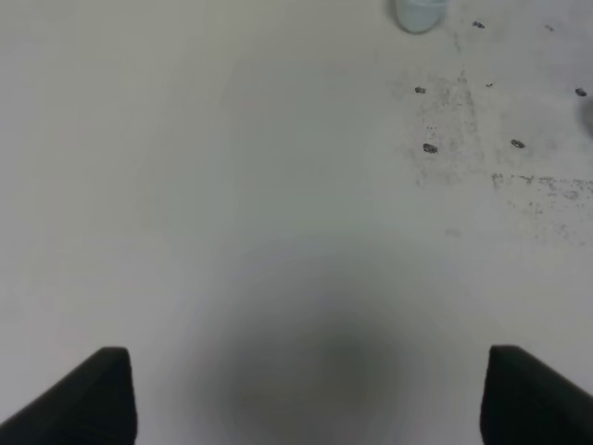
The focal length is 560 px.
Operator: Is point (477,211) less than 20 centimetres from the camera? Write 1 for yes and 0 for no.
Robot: 0
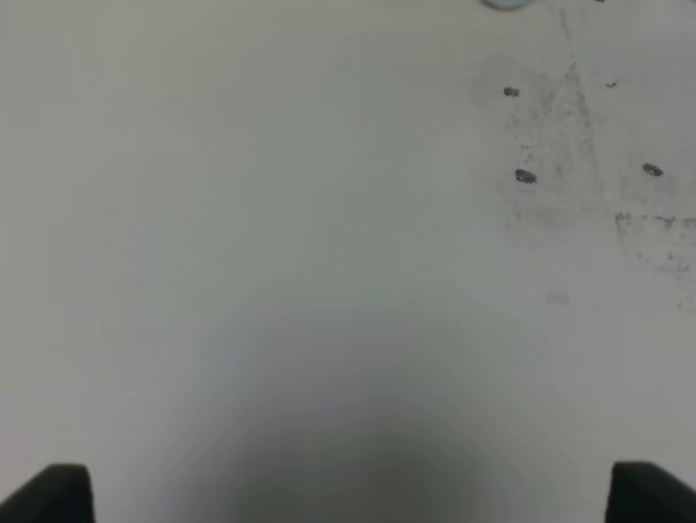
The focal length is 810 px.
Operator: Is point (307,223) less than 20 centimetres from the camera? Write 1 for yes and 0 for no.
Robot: 0
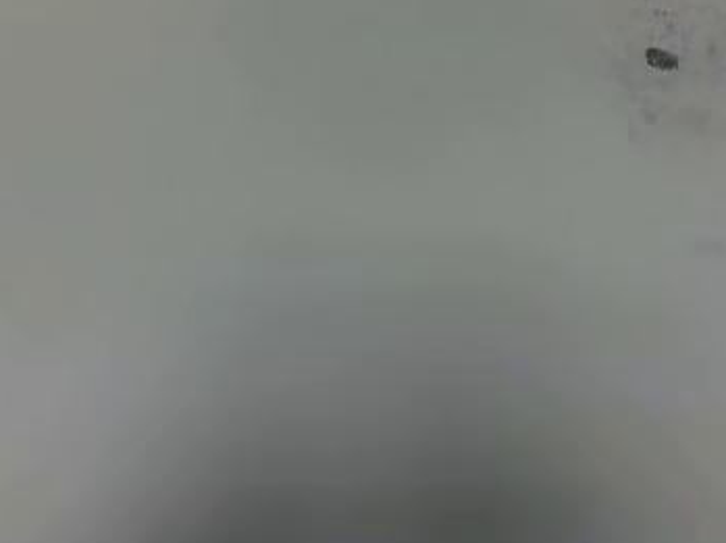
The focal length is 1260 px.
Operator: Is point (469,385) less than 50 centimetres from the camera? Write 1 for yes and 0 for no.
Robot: 1
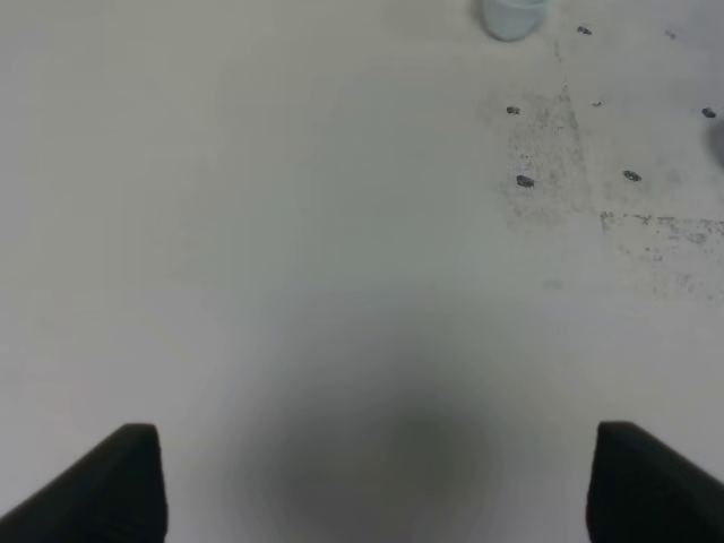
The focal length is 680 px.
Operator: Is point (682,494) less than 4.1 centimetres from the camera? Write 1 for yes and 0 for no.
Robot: 0
